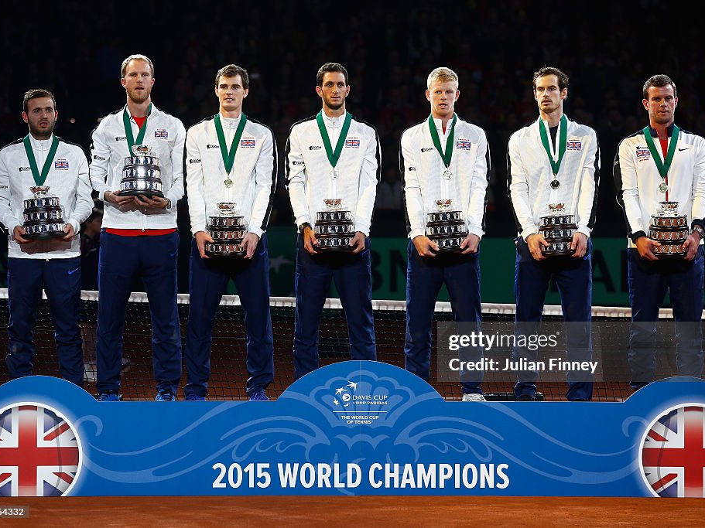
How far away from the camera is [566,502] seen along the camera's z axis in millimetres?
11550

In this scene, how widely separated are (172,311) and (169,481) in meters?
2.46

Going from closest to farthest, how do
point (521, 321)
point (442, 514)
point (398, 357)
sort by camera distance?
point (442, 514) → point (521, 321) → point (398, 357)

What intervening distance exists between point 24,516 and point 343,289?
10.8ft

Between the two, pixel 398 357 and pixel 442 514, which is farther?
pixel 398 357

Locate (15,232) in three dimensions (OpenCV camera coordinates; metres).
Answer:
(-2.30, -0.22, 13.44)

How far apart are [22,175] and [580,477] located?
4960 mm

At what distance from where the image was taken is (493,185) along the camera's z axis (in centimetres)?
2448

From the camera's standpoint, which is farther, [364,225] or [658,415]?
[364,225]

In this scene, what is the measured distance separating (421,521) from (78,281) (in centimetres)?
403

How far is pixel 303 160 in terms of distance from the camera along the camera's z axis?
532 inches

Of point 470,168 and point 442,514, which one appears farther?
point 470,168

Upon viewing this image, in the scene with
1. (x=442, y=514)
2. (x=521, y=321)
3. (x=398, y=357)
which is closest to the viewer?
(x=442, y=514)

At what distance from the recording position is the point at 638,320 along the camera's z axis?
13625 millimetres

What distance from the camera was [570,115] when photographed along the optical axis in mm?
26130

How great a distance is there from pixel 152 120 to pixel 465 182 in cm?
220

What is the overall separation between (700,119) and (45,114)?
46.1 feet

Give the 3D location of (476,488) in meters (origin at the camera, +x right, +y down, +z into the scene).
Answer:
(0.70, 1.26, 11.04)

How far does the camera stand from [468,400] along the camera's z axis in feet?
40.7

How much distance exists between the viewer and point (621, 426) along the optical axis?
11.0m

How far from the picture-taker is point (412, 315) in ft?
43.9

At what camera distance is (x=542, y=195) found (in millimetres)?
13534

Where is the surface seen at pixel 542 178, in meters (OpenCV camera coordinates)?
(1.31, -0.59, 13.53)
